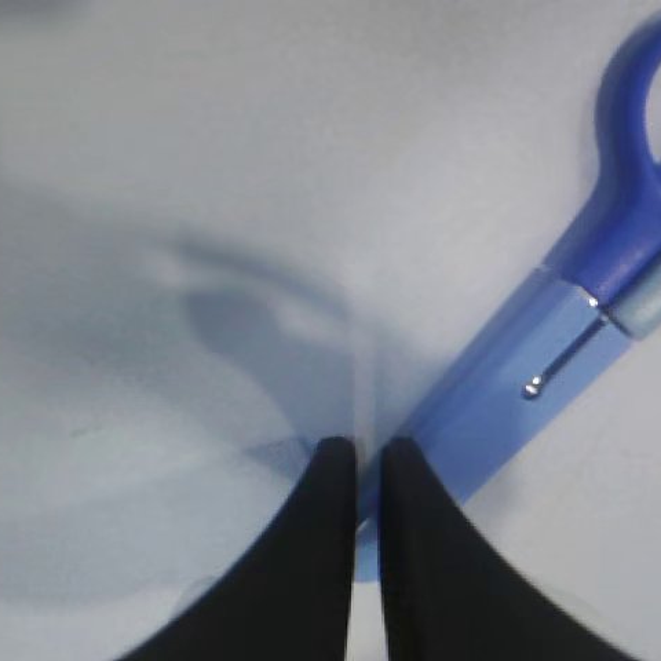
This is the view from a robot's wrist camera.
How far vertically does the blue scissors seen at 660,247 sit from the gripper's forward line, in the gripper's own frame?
40 mm up
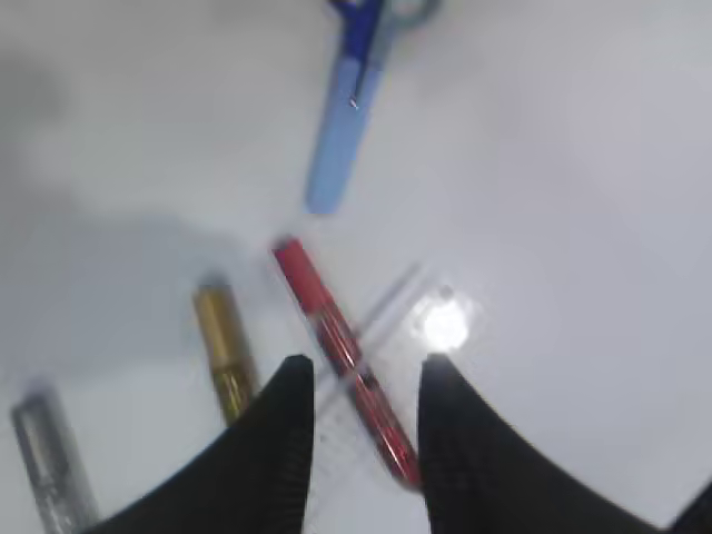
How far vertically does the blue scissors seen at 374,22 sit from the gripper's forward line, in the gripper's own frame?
79 mm up
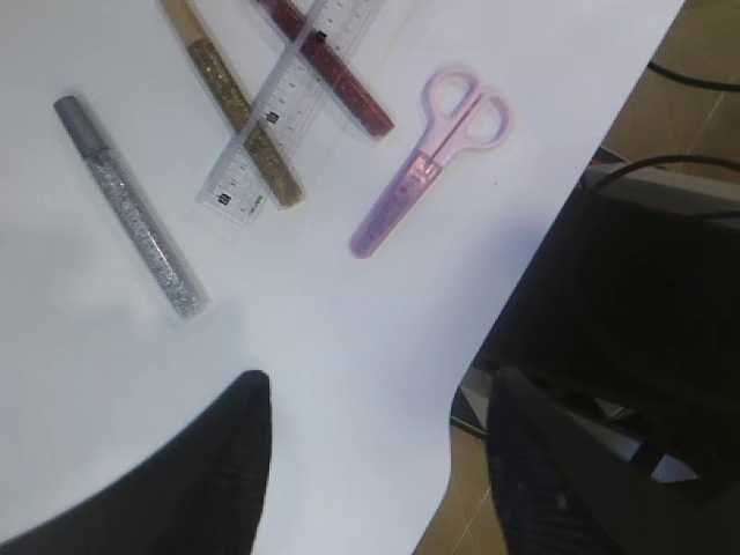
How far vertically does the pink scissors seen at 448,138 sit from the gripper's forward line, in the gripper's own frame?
21 mm up
